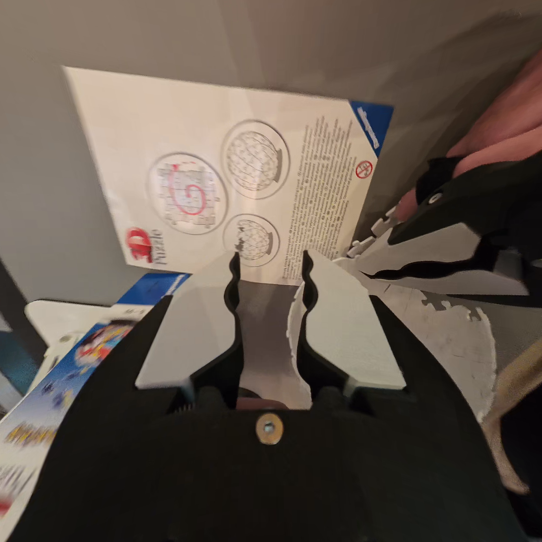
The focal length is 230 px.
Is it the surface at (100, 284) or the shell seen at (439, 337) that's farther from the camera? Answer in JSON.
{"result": "surface at (100, 284)"}

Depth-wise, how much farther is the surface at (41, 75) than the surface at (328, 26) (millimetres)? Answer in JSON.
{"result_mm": 21}

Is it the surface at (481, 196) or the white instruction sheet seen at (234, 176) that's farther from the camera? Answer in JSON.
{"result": "white instruction sheet seen at (234, 176)"}

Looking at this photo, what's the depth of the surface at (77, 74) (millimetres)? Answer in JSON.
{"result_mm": 146}

